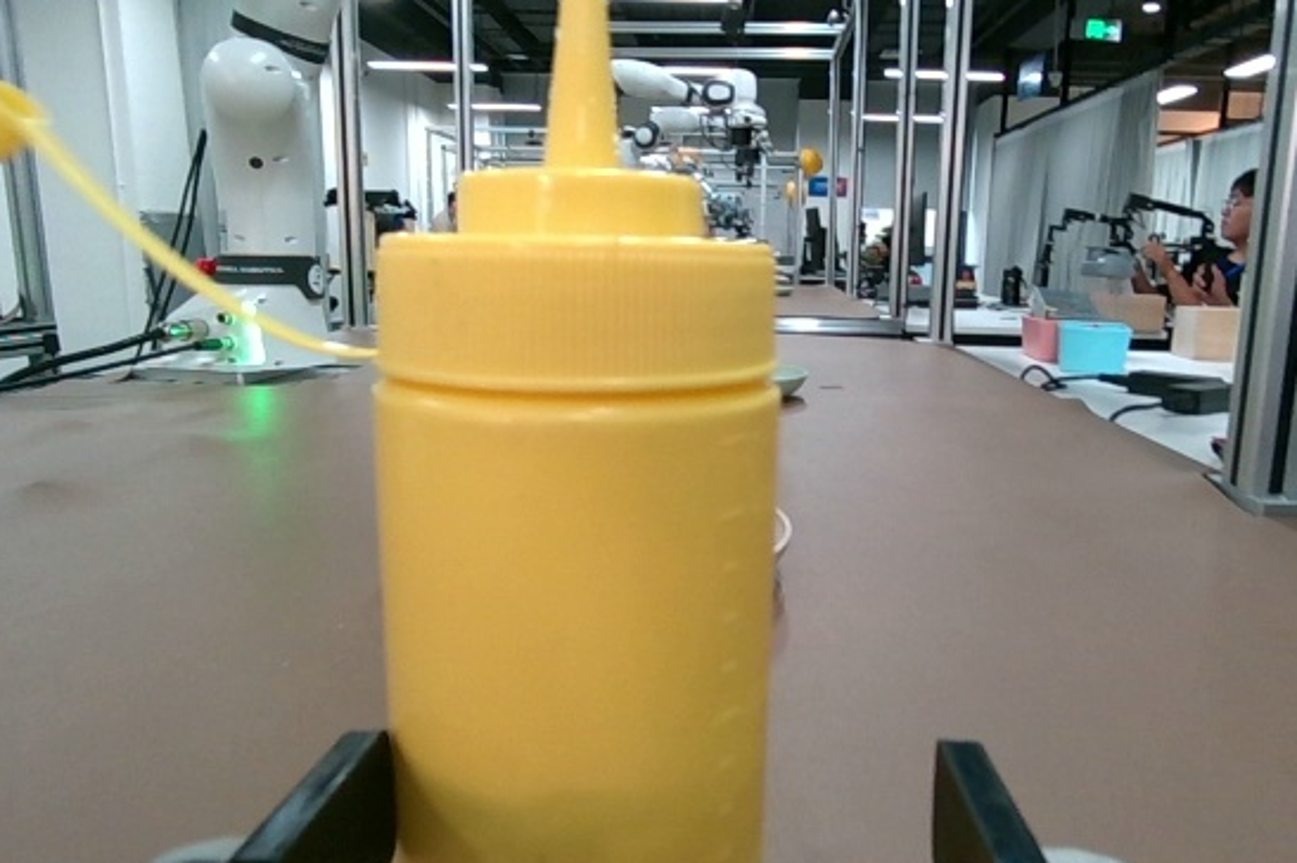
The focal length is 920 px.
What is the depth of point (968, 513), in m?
0.598
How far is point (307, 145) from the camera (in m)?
1.109
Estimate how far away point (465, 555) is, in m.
0.125
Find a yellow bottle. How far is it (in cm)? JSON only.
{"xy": [577, 408], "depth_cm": 11.9}
